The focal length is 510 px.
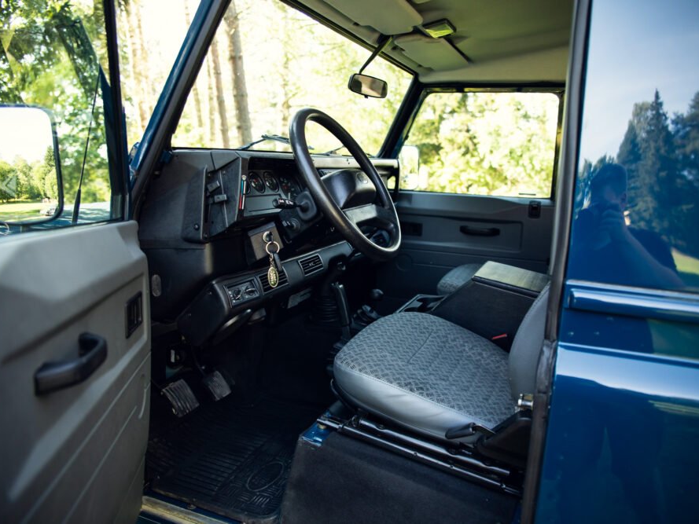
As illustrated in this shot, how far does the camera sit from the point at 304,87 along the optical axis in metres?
8.26

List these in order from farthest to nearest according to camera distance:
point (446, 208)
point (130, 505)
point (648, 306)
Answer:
point (446, 208), point (130, 505), point (648, 306)

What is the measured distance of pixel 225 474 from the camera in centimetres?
197

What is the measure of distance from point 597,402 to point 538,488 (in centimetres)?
21

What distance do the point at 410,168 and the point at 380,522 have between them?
256cm

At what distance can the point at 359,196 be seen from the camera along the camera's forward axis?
2068 millimetres

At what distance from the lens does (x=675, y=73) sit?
2.71ft

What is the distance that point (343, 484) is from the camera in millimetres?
1539

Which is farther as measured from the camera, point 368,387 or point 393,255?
point 393,255

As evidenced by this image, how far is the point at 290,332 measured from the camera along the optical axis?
269cm

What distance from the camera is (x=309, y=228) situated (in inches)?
76.2

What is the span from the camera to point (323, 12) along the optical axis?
2.28m

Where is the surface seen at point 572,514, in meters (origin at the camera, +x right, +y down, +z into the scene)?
(0.41, 0.46, 0.93)

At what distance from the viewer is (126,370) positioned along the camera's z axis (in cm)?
120

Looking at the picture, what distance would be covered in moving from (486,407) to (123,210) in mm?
1146

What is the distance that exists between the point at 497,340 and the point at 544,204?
4.76 feet

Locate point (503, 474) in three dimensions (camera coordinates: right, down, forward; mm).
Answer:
(419, 577, 1386)

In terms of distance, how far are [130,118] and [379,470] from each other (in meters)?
1.29

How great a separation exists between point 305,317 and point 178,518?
3.86 feet

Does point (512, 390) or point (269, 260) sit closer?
point (512, 390)

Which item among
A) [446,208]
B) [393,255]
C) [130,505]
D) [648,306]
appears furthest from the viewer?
[446,208]

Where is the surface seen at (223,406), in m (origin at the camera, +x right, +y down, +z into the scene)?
(-0.60, 0.69, 2.44)
